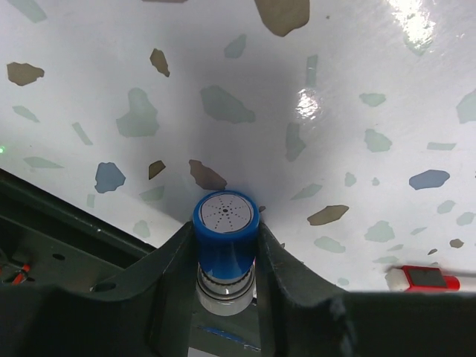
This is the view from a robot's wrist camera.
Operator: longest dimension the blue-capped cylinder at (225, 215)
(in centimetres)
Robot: 4.0 cm
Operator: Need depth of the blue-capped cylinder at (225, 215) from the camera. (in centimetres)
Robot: 12.2 cm
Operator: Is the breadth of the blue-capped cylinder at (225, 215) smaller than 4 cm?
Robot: yes
